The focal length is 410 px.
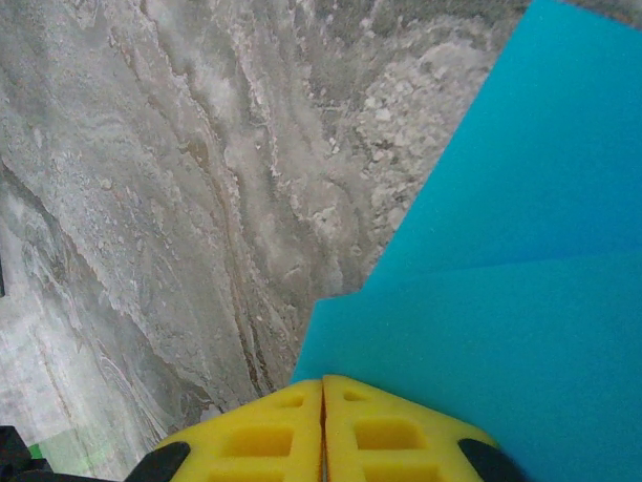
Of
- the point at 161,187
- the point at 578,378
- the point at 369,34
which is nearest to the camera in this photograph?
the point at 578,378

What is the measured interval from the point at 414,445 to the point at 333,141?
2.30 inches

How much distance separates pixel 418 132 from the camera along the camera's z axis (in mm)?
71

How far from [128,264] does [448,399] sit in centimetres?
13.5

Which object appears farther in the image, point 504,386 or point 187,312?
point 187,312

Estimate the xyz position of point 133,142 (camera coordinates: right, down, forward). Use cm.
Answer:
(-6.5, -3.4, 14.1)

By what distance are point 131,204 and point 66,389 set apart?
17.6cm

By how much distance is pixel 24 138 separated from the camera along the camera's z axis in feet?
0.746

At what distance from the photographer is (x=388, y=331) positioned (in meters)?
0.076

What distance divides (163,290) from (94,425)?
141 millimetres

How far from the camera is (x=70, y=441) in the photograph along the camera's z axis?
272mm

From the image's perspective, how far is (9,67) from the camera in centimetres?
22.4

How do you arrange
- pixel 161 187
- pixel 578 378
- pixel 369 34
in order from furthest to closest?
pixel 161 187, pixel 369 34, pixel 578 378

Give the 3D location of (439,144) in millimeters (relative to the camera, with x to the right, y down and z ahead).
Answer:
(20, -16, 69)

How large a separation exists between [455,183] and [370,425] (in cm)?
4.4

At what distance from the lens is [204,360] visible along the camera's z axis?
0.133m

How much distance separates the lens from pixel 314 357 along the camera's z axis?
3.66 inches

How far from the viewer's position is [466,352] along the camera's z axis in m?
0.065

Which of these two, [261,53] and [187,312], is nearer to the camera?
[261,53]

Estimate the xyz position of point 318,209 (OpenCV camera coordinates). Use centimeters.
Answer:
(-0.1, -0.7, 8.9)

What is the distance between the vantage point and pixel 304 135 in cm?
8.8

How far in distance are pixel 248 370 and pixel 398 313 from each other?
6.0 centimetres
